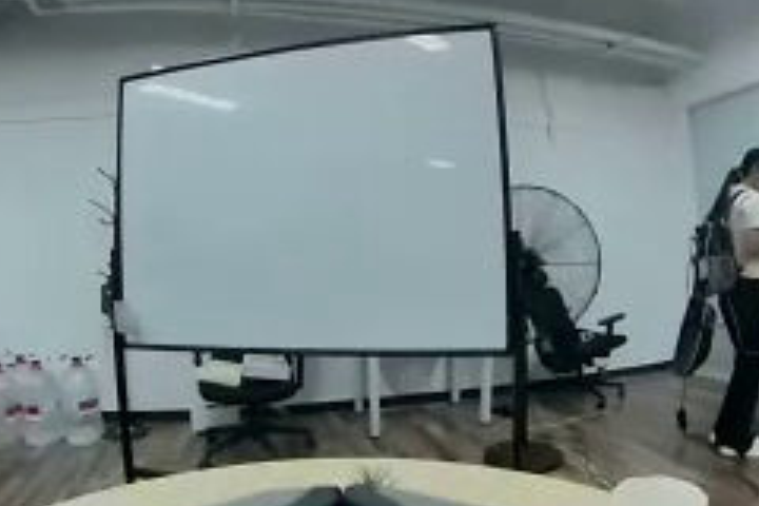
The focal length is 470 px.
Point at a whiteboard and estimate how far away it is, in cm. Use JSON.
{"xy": [311, 191], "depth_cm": 131.5}
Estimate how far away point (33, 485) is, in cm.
201.8
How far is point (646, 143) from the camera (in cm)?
374.6
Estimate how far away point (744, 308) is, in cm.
196.2
